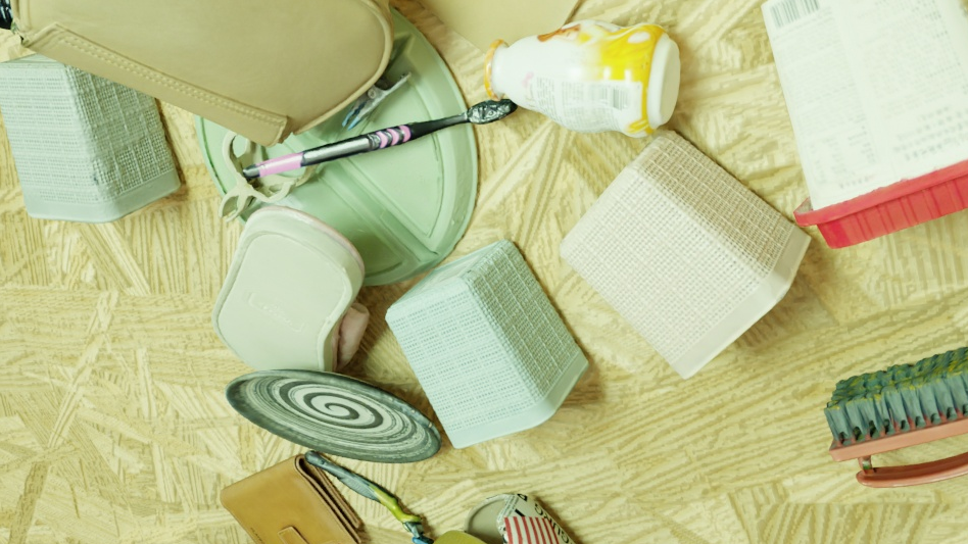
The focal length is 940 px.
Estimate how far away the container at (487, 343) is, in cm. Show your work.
Edges: (446, 264), (533, 428)
True size ≈ 13.0 cm
Apparent size = sqrt((533 - 446)^2 + (428 - 264)^2) = 186 px
Depth = focal length * true size / apparent size = 940 * 13.0 / 186 = 65.7 cm
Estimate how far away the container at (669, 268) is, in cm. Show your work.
Edges: (615, 178), (758, 321)
True size ≈ 12.0 cm
Apparent size = sqrt((758 - 615)^2 + (321 - 178)^2) = 202 px
Depth = focal length * true size / apparent size = 940 * 12.0 / 202 = 55.8 cm
